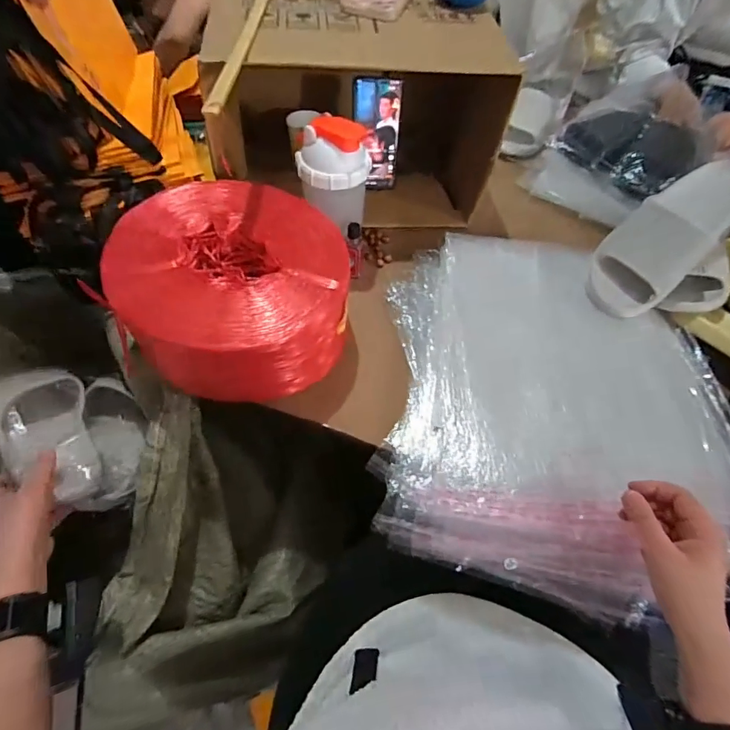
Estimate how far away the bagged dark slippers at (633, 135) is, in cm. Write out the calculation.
Edge pixels: (554, 149), (679, 71)
Real size across the line of sight: about 27.6 cm
Size in pixels = sqrt((679 - 554)^2 + (149 - 71)^2) = 147 px
Focal length: about 440 px
Depth = focal length * real size / size in pixels = 440 * 27.6 / 147 = 82.6 cm
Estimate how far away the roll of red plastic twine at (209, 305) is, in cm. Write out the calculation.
Edge pixels: (102, 291), (349, 291)
Real size across the line of sight: about 32.0 cm
Size in pixels = 349 - 102 = 247 px
Depth = focal length * real size / size in pixels = 440 * 32.0 / 247 = 57.0 cm
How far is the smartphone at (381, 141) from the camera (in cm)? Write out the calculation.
Edge pixels: (377, 76), (377, 190)
Real size across the line of sight: about 18.1 cm
Size in pixels = 190 - 76 = 114 px
Depth = focal length * real size / size in pixels = 440 * 18.1 / 114 = 69.9 cm
